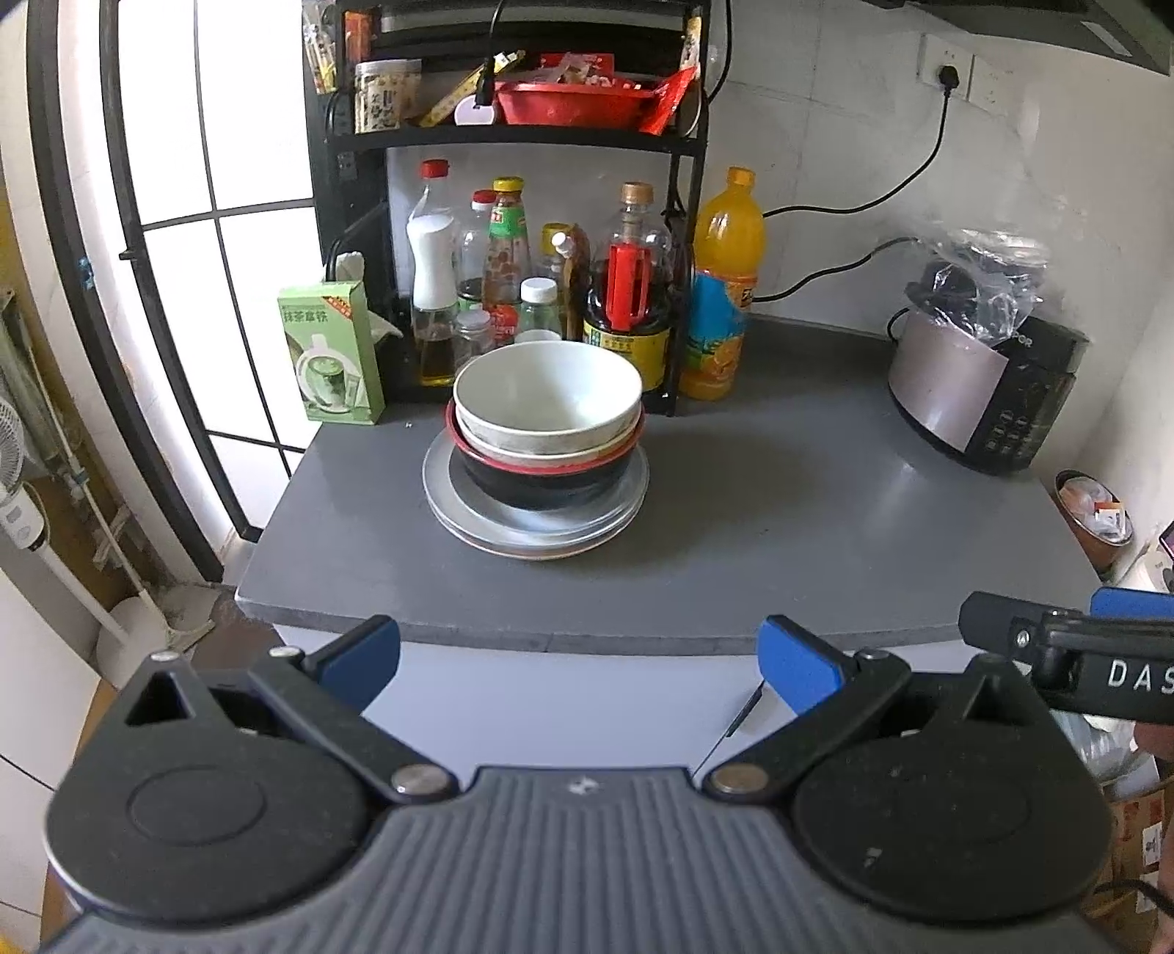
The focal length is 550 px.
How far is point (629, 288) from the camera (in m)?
0.548
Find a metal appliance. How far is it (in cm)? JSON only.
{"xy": [992, 405], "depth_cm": 54.0}
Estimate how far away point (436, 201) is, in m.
0.602
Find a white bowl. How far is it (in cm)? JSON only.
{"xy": [532, 395], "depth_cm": 50.5}
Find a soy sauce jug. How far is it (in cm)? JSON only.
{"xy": [629, 303], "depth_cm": 55.8}
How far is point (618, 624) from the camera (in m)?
0.437
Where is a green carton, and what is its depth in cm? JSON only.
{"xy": [328, 323], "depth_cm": 51.8}
